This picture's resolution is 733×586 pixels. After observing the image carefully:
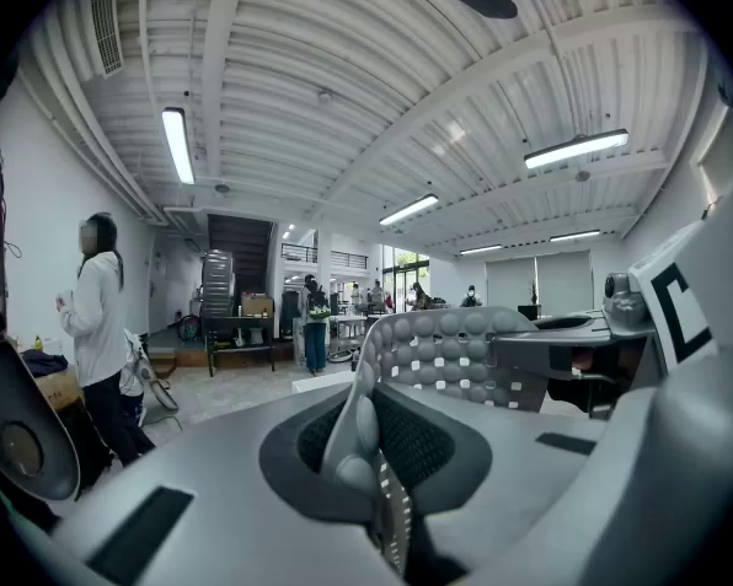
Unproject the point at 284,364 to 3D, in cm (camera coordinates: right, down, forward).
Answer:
(-142.9, 125.0, 299.1)

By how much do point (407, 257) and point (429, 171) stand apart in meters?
3.604

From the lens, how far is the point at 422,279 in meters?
5.484

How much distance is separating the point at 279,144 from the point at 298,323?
2.609 metres

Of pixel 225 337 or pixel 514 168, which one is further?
pixel 225 337

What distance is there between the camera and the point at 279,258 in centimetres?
339.6

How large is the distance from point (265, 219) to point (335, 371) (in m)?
2.888

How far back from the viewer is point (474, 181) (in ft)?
7.435

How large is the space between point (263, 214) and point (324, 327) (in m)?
2.204

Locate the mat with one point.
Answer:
(458, 354)

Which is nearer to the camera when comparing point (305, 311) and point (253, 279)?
point (305, 311)

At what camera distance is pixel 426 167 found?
2113 millimetres

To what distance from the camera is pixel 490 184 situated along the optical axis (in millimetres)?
2277

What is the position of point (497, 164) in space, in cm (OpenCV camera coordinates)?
(169.3, -167.7, 182.0)

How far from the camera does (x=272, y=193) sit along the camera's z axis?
2653mm

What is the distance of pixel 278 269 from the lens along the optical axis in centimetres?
337.5

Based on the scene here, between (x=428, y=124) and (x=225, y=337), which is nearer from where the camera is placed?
(x=428, y=124)

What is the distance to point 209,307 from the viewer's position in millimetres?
2605
